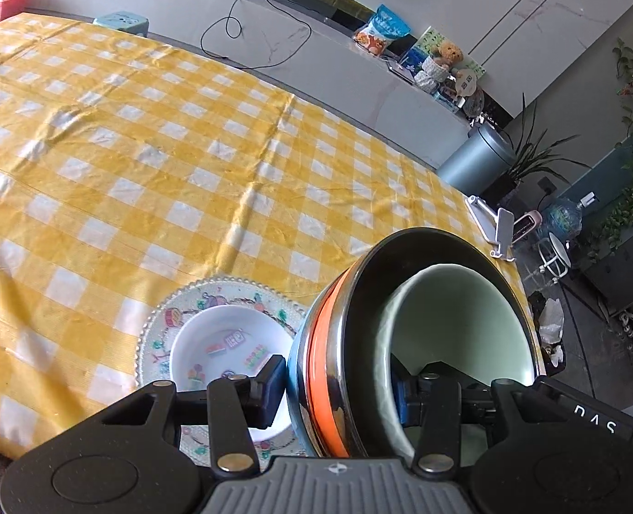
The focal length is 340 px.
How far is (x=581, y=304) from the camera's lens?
199.0 centimetres

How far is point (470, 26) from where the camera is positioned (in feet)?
4.128

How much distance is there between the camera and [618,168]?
1.606 metres

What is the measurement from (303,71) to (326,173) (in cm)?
115.6

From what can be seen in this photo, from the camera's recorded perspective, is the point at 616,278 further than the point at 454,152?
Yes

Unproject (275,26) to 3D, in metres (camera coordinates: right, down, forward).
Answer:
(-0.184, -0.962, 1.185)

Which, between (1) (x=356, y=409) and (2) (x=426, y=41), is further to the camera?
(2) (x=426, y=41)

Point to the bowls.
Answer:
(409, 338)

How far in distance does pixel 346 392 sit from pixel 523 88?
1.991m

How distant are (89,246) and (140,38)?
41.7 cm

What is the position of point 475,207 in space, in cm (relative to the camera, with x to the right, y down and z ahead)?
(30.4, -10.0, 60.6)

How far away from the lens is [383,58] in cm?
139.7

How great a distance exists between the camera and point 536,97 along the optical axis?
146.0cm

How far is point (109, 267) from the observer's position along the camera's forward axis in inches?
8.85

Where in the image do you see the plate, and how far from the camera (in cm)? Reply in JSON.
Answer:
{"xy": [161, 324], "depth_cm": 20.6}

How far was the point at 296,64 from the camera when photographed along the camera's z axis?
4.318 feet

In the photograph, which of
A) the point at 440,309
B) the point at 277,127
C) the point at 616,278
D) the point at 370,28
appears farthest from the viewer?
the point at 616,278

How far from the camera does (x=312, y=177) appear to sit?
0.407 m

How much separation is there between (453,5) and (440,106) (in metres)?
0.543
